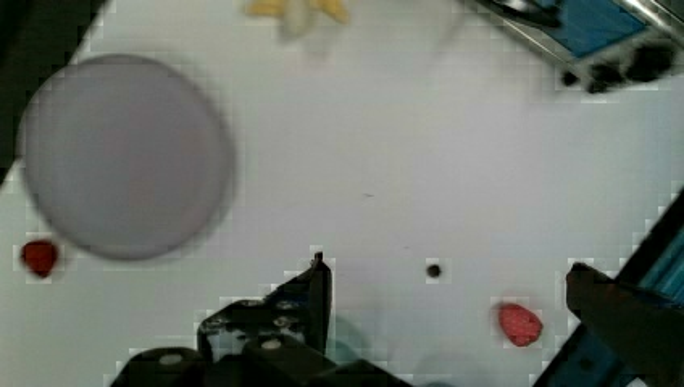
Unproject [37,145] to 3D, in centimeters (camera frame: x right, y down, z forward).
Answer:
(-31.3, -4.4, 50.3)

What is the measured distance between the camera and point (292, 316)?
0.116 meters

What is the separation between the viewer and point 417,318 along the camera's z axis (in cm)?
51.8

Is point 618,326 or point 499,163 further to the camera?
point 499,163

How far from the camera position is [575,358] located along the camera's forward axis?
1.678 feet

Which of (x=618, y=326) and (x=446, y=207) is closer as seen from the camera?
(x=618, y=326)

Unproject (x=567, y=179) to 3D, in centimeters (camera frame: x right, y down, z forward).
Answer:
(23.3, -1.1, 53.7)

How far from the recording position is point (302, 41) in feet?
1.717

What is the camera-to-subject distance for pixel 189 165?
50.3 cm

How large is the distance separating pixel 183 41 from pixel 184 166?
133mm

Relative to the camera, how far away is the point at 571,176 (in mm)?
537

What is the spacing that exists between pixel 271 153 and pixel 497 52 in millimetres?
266

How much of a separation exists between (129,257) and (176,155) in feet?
0.372

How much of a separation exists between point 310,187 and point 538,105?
0.859 ft

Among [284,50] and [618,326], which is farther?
[284,50]

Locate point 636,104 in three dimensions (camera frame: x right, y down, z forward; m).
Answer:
(0.313, -0.094, 0.546)

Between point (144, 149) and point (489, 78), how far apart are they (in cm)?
36.7

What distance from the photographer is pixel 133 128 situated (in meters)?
0.503

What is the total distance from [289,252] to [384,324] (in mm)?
124

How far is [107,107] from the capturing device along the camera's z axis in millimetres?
502

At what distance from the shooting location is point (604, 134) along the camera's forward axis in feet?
1.782
